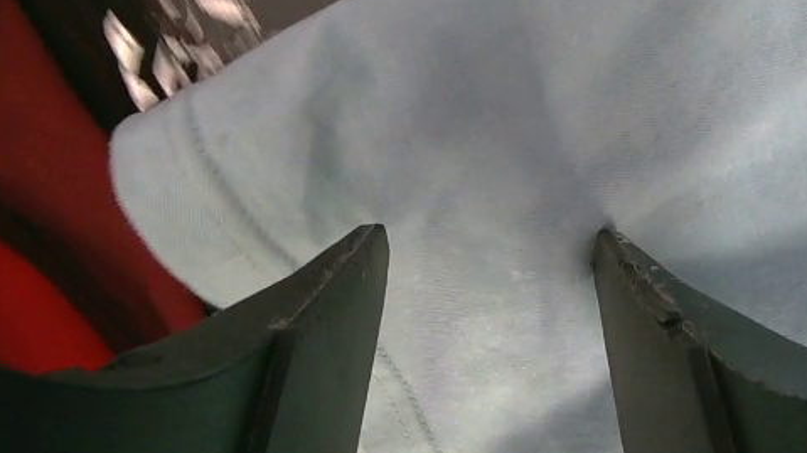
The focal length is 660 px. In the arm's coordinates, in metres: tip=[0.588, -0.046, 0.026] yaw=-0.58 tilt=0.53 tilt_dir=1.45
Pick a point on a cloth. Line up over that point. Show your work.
Cloth: pixel (748, 58)
Spot straight below the gripper: (490, 244)
Offset right in the picture ≈ 0.049 m
Offset up in the picture ≈ 0.048 m
Picture right, in the arm's axes = (cos(yaw), sin(yaw)) = (cos(-0.58), sin(-0.58)) = (0.836, -0.548)
Picture up, in the arm's axes = (-sin(yaw), cos(yaw)) = (0.548, 0.836)
Move = offset right · picture right + offset up · picture up = 0.049 · (0.836, -0.548) + 0.048 · (0.548, 0.836) = (0.067, 0.013) m
Goal = tip + move = (0.588, -0.046) + (0.067, 0.013) = (0.655, -0.033) m
Length of the move = √(0.067² + 0.013²) = 0.068 m
Already lined up (within 0.02 m)? 0.068 ≥ 0.02, so no
